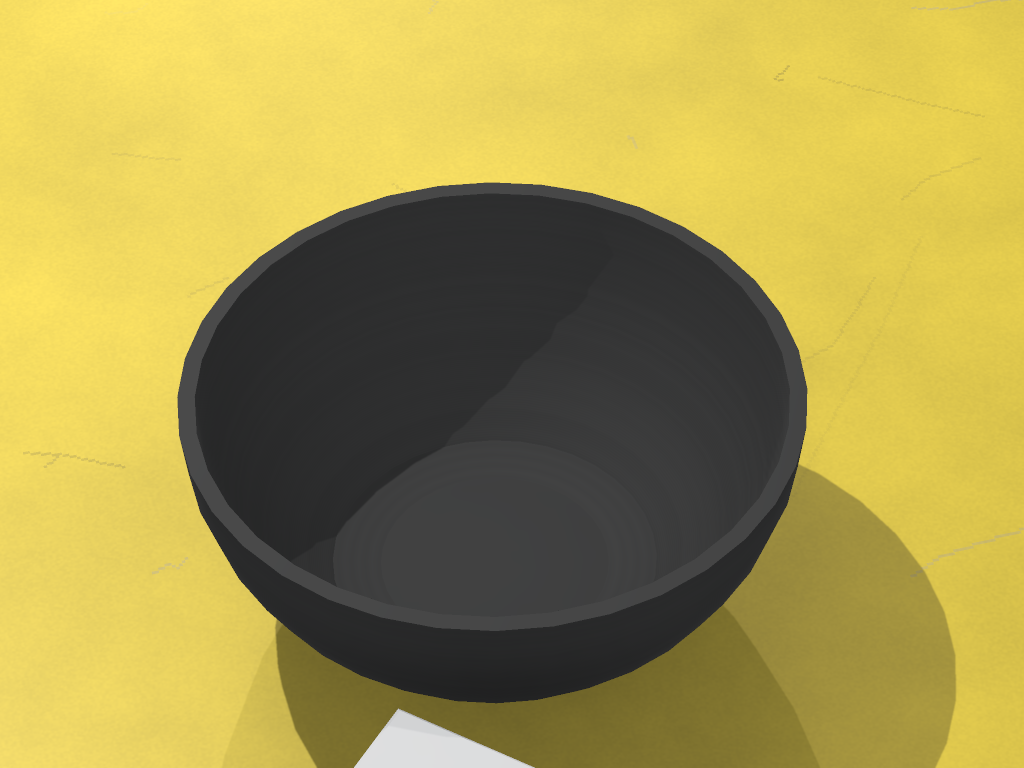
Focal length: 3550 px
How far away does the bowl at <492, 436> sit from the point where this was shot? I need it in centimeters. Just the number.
66

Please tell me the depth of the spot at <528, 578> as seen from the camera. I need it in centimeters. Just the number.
64

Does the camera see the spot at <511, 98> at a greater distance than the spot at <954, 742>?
yep

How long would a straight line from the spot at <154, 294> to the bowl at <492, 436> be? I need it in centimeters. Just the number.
8

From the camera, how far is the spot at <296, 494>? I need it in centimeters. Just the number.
64

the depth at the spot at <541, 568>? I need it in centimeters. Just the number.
64

